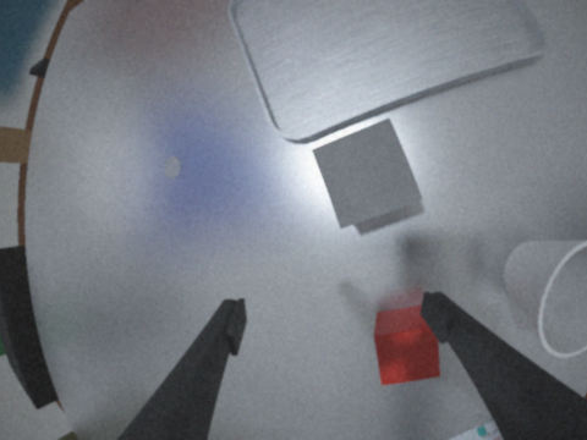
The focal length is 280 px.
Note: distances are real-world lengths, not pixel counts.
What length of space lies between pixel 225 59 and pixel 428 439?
1.549 ft

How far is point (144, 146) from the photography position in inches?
11.86

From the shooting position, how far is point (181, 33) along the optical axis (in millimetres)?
278

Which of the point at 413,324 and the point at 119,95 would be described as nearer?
the point at 413,324

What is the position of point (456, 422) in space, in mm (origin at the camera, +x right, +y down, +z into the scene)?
(170, 214, 198)

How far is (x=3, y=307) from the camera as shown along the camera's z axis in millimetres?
544

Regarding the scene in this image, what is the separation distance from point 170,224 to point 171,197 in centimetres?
3.0

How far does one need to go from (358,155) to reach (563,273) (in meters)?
0.201

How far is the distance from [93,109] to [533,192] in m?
0.585

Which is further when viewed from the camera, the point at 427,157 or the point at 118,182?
the point at 118,182

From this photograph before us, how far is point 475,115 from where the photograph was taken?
0.184m

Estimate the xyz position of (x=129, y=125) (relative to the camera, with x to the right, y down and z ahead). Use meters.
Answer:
(-0.223, -0.127, 0.312)

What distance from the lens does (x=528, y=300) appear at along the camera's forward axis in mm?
124

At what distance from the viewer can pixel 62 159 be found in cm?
38.9

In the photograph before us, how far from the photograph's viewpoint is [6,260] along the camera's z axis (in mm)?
673

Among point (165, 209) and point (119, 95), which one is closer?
point (165, 209)

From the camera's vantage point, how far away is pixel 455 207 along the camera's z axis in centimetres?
19.6
